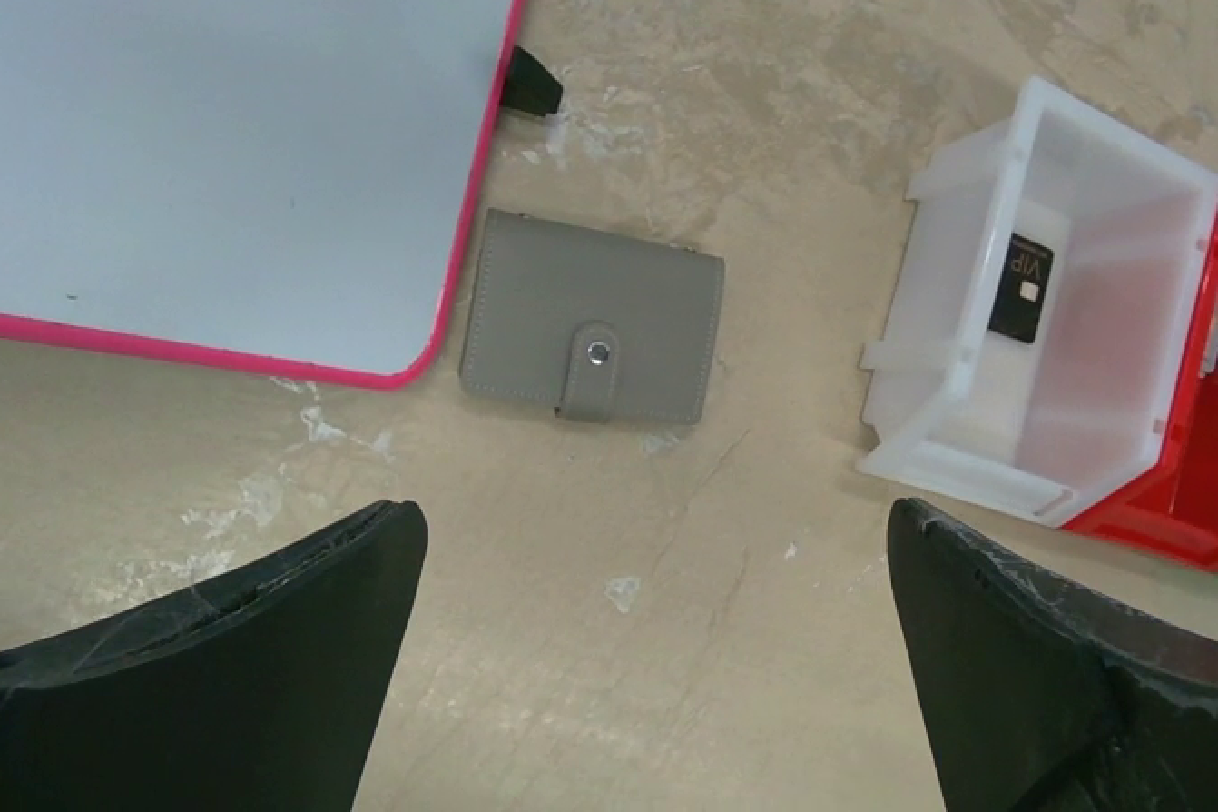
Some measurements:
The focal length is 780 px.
Grasp planning: width of the card holder?
(A) 4 inches
(B) 2 inches
A
From this vantage point, how far off is the card holder?
(A) 7 inches
(B) 26 inches
(C) 13 inches
C
